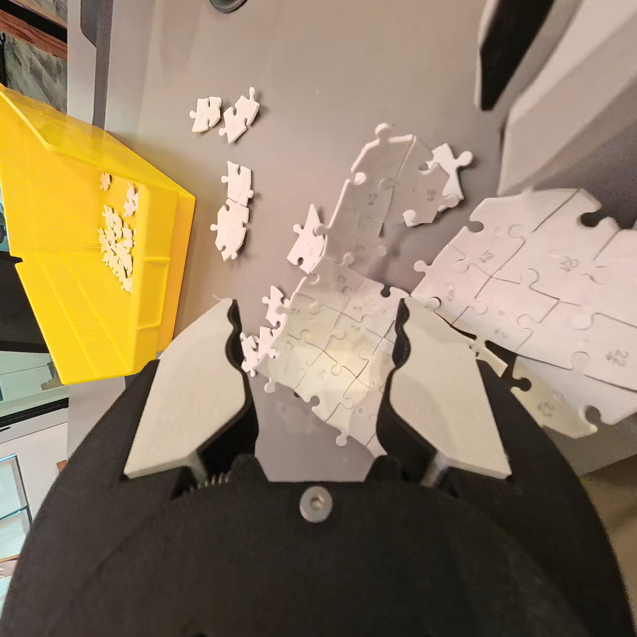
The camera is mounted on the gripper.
more distant: point (524, 109) or point (472, 26): point (472, 26)
point (391, 144) camera range: 10 cm
Euclidean distance point (524, 109) to point (272, 379): 14 cm
depth at point (47, 100): 297 cm
more distant of point (272, 379) / point (404, 330): point (272, 379)
